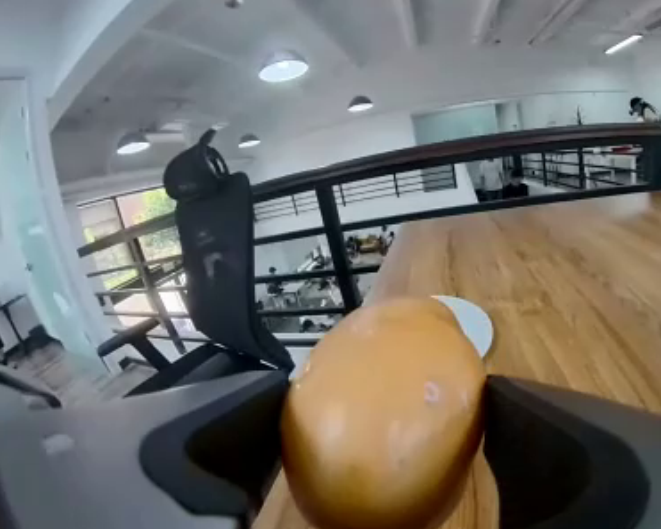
The distance between the camera and the point at (378, 195) comes out to 19 ft.
In this image, the depth of the point at (339, 93) is roughly 17 ft.
Checking the point at (227, 278) against the point at (246, 123), the farther from the camera turns out to be the point at (246, 123).
Relative to the camera, the point at (205, 91) sits at a depth of 16 ft.
